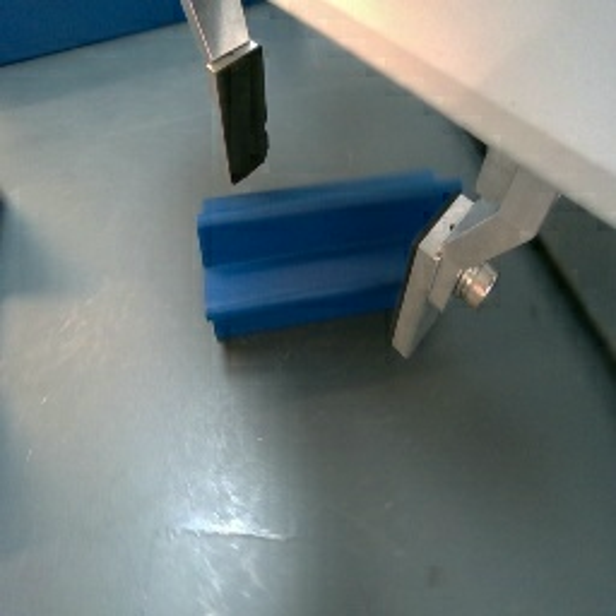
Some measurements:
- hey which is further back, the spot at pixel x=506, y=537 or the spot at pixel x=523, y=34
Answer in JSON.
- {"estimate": "spot at pixel x=506, y=537"}
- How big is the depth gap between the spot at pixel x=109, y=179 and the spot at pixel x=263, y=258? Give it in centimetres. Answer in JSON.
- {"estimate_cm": 5.0}
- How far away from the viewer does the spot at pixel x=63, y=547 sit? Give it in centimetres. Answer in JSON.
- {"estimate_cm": 12.6}
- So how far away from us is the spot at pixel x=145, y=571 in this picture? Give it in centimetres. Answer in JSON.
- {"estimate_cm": 12.4}
